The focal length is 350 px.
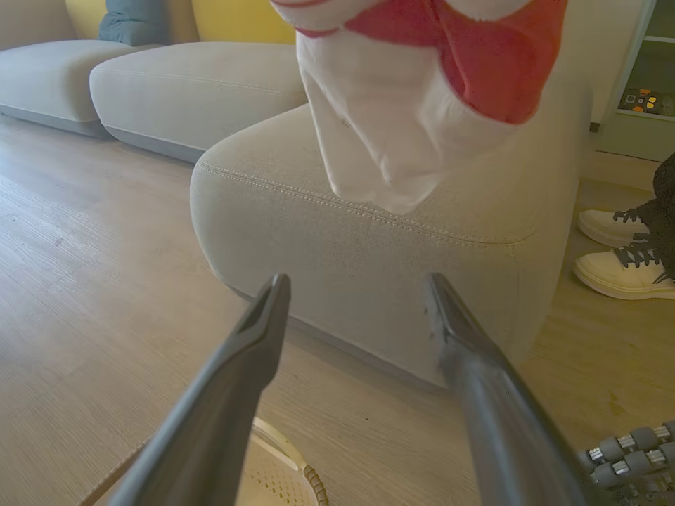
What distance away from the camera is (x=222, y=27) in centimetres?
151.2

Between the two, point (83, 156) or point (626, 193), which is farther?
point (83, 156)

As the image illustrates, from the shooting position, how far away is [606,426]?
1.678 ft

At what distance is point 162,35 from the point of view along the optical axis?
1580mm

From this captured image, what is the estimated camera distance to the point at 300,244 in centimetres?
47.0

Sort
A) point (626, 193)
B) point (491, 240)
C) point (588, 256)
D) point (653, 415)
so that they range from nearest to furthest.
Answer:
point (491, 240) < point (653, 415) < point (588, 256) < point (626, 193)

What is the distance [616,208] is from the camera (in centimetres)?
101.9

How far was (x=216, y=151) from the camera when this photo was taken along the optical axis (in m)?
0.555

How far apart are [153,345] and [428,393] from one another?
0.519m

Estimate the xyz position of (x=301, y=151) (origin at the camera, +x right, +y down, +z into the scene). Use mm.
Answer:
(-51, -145, 496)

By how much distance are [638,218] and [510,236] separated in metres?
0.730

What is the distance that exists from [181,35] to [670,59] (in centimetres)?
204.3

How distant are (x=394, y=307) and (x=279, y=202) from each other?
0.205 meters

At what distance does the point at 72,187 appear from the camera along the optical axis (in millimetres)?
1234

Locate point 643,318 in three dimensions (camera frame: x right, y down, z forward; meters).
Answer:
(0.651, 0.142, 0.672)

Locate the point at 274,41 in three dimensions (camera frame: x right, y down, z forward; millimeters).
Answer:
(-259, -869, 1402)

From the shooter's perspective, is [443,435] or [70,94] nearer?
[443,435]

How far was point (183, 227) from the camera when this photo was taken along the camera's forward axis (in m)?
1.012

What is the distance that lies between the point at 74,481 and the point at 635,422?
2.808 ft

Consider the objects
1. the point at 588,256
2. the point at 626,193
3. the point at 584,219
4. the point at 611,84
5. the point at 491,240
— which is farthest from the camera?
the point at 611,84

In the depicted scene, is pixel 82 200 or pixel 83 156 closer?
pixel 82 200

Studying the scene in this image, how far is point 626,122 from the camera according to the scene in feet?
4.129

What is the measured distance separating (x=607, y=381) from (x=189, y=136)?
4.202 feet
